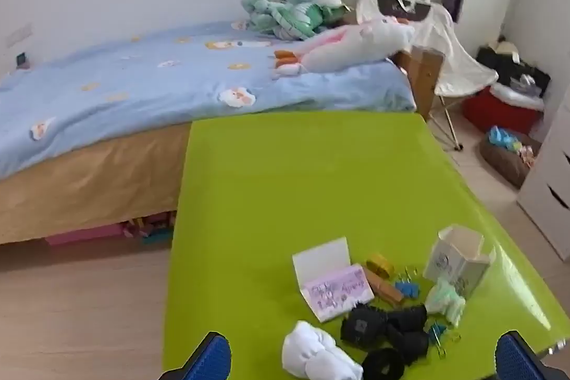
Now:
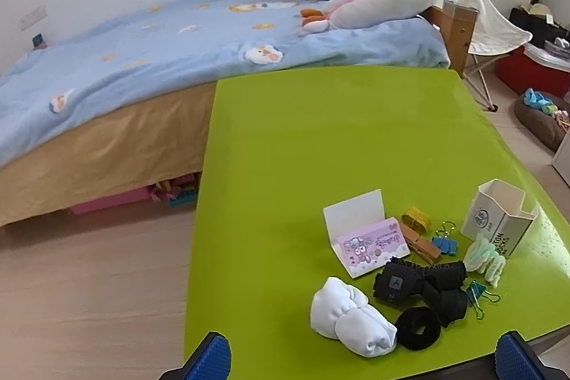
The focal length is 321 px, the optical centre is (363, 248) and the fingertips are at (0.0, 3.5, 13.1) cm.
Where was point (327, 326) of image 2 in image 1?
[298, 367]
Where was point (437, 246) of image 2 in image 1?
[400, 290]
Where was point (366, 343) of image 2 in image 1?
out of view
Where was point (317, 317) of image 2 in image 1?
[288, 359]
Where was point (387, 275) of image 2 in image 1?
[353, 319]
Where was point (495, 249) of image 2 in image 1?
[455, 291]
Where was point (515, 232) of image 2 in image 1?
[473, 275]
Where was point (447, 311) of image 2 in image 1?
[411, 351]
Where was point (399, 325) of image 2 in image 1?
[365, 364]
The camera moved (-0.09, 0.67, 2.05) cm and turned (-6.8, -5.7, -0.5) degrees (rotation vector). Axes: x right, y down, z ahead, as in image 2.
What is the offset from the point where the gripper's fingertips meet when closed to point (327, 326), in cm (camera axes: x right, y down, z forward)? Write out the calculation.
Match in image 1: (298, 367)
Lens distortion: small
With the camera's turn undone = (298, 367) rotated by (6.8, 5.7, 0.5) degrees = (332, 323)
Disparity in x = 332 - 327 = 5 px, too small to triangulate
Estimated depth: about 24.2 cm
Right of the camera: about -2.8 cm
Down from the camera: about 6.1 cm
Offset = (right, down, depth) - fingertips = (-2.8, 6.1, 24.2) - (0.0, 3.5, 13.1) = (-2.8, 2.6, 11.1) cm
Is that point where the fingertips would close? no
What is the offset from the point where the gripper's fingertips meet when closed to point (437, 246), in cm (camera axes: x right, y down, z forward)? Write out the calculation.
Match in image 1: (400, 290)
Lens distortion: small
With the camera's turn undone = (400, 290) rotated by (6.8, 5.7, 0.5) degrees = (432, 252)
Disparity in y = 252 - 246 = 6 px, too small to triangulate
Estimated depth: about 31.5 cm
Right of the camera = (x - centre x) * depth / focal length = (437 - 363) * 31.5 / 321 = 7.3 cm
Down from the camera = (y - centre y) * depth / focal length = (246 - 248) * 31.5 / 321 = -0.2 cm
Offset = (right, down, depth) - fingertips = (7.3, -0.2, 31.5) - (0.0, 3.5, 13.1) = (7.3, -3.7, 18.4) cm
Is that point where the fingertips would close? no
